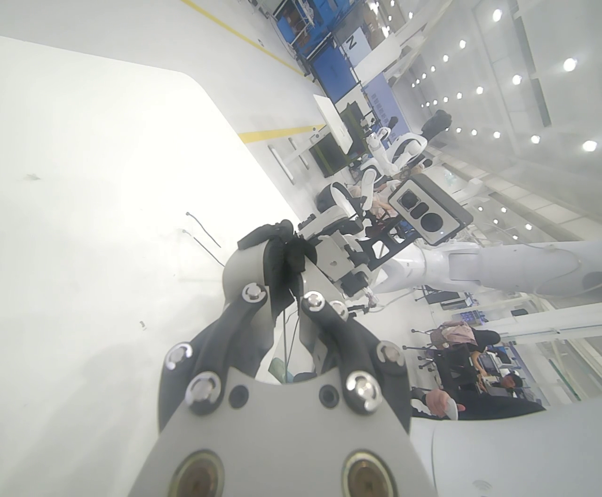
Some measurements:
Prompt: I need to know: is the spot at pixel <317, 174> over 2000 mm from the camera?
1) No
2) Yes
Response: 2

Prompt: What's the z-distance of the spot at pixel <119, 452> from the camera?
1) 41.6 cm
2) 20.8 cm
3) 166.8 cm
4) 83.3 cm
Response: 2

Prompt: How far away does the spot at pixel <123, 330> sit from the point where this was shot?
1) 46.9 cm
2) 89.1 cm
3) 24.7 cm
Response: 3

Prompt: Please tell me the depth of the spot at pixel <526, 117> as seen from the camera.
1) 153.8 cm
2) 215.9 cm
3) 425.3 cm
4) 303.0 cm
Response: 3

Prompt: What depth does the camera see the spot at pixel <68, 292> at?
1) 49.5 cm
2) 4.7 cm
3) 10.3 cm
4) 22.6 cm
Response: 4

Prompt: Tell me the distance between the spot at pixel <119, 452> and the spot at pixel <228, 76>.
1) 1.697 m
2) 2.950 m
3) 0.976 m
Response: 2

